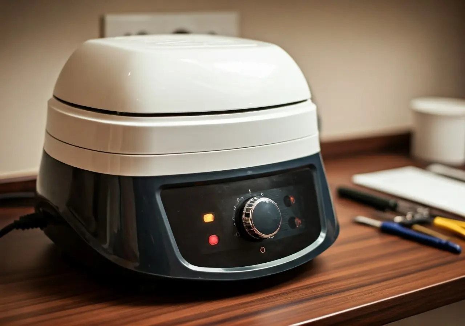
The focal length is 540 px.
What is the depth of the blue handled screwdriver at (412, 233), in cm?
71.5
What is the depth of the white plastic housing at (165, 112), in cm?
54.7
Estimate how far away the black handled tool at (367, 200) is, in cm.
84.3
